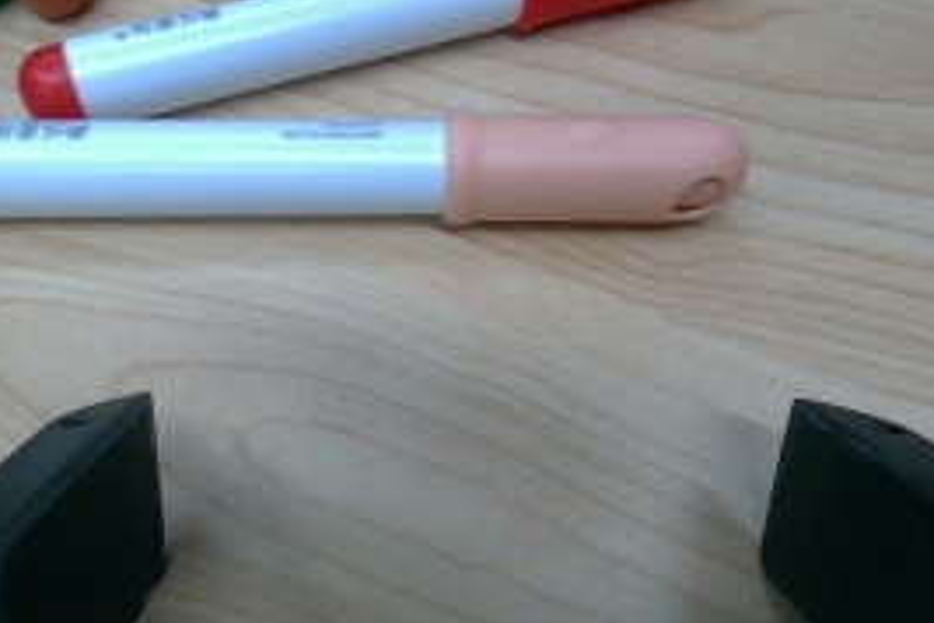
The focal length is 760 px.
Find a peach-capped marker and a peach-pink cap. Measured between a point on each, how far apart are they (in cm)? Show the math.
Peach-capped marker: pixel (540, 169), depth ≈ 11.5 cm
Peach-pink cap: pixel (638, 169), depth ≈ 11.5 cm
Offset in the image plane ≈ 1.5 cm
Depth offset = 11.5 - 11.5 = 0.0 cm
Straight-line distance = sqrt(offset in the image plane^2 + depth offset^2) = sqrt(1.5^2 + 0.0^2) = 1.5 cm
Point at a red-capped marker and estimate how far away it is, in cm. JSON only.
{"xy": [145, 68], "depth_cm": 12.8}
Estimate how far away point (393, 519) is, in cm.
10.5
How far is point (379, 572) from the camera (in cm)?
10.1
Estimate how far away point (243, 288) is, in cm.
12.2
